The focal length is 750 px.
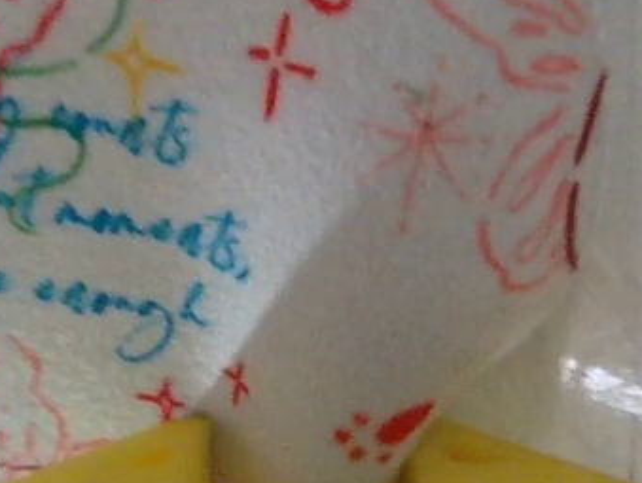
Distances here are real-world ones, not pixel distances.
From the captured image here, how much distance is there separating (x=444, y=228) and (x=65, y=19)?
0.132 ft

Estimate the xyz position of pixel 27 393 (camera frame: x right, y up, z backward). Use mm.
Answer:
(-33, -17, -84)

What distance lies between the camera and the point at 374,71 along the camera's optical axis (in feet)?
0.216

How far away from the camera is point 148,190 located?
72mm

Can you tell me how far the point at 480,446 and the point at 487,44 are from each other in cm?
4.3

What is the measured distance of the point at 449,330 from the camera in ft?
0.256

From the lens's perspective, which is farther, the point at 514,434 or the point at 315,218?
the point at 514,434

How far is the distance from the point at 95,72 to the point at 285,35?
0.018 meters

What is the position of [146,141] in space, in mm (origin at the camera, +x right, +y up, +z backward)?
(-17, 10, -70)

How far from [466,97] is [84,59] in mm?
35

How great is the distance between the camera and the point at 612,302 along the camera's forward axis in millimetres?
83

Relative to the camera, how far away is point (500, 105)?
6.7 centimetres

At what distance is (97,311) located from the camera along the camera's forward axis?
7.9cm

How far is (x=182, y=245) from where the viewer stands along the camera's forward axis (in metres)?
0.075

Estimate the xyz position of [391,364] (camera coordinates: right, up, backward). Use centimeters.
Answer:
(0.7, -1.3, -7.9)

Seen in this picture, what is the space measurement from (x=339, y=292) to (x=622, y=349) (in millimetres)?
35

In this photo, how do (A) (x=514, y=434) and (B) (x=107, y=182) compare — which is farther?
(A) (x=514, y=434)

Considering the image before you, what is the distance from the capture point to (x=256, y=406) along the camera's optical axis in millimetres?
82

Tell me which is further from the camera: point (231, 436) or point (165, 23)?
point (231, 436)

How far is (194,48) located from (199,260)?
22 mm

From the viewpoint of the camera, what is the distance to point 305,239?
0.073 metres
